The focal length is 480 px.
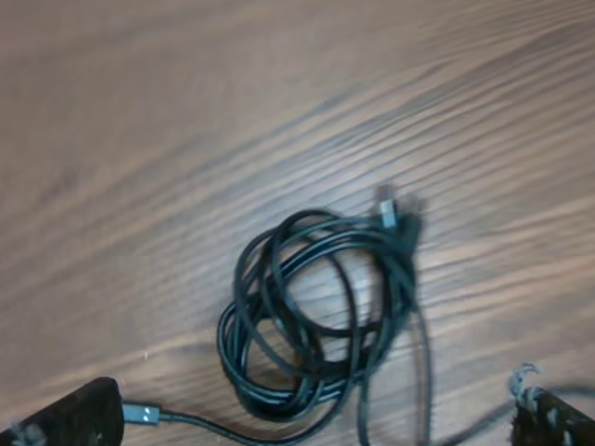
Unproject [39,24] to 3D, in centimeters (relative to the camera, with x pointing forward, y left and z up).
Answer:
(33.1, 17.1, 13.2)

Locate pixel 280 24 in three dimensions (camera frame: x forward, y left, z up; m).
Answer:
(0.330, 0.011, 0.135)

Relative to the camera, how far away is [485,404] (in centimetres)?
27.9

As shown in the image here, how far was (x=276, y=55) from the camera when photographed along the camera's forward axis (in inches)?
12.79

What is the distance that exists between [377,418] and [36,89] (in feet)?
0.984

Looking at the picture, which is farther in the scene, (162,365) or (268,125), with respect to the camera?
(268,125)

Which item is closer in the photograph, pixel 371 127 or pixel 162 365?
pixel 162 365

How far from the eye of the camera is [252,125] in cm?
31.5

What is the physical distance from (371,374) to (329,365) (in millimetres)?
28

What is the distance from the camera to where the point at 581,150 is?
0.310 m

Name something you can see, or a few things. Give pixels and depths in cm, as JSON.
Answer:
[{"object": "silver plug", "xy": [143, 414], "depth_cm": 27.3}, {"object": "coil", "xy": [311, 327], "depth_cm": 27.7}, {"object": "dark plug", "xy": [407, 227], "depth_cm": 29.2}]

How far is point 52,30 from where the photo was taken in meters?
0.330

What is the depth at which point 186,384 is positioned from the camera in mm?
283

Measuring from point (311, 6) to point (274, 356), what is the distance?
23.5 cm

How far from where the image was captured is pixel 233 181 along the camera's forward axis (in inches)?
12.12

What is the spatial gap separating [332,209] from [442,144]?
0.280ft

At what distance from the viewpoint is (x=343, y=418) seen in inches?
10.92

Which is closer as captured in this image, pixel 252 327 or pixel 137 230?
pixel 252 327
